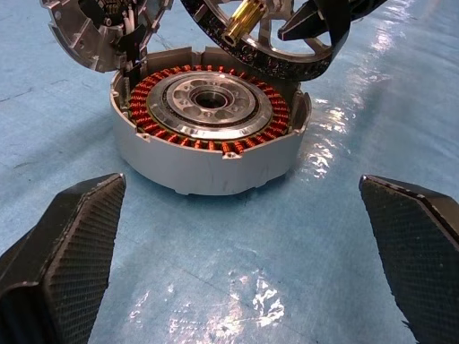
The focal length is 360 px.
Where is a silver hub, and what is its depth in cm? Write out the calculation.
Position in the image: (202, 105)
Edges: (149, 106), (271, 106)
Size in the image = 271 - 149 = 122 px
Actual size ~ 5.8 cm
Distance from the camera = focal length * actual size / size in the image = 360 * 5.8 / 122 = 17.1 cm
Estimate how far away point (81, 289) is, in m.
0.07
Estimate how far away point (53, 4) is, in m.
0.12
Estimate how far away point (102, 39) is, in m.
0.15
